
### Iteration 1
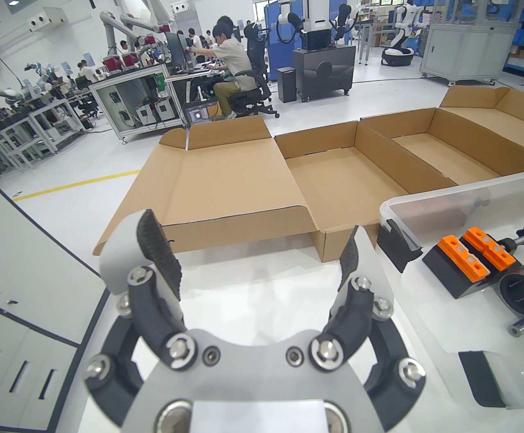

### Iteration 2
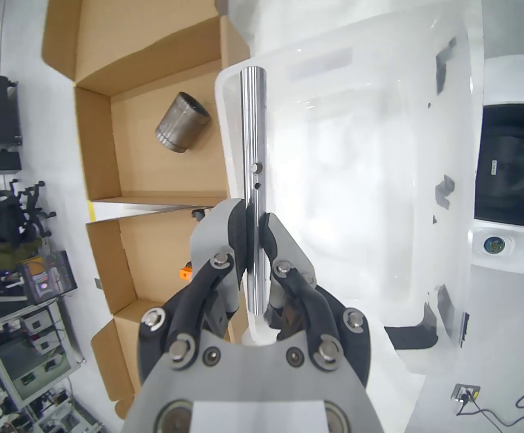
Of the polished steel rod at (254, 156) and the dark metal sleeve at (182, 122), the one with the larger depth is the dark metal sleeve.
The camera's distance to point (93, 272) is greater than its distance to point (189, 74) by 1.7 metres.
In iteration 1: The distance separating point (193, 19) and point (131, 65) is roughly 2.9 metres.
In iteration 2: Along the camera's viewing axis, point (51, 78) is 1.7 metres out.
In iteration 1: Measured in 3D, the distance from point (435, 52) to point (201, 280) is 5.0 metres.
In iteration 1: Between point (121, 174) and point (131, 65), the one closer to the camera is point (121, 174).
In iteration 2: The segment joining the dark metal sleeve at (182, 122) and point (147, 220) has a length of 0.2 metres.
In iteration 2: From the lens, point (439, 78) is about 0.2 metres away.
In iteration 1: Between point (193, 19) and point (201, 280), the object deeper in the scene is point (193, 19).
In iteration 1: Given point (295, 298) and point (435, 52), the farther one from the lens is point (435, 52).
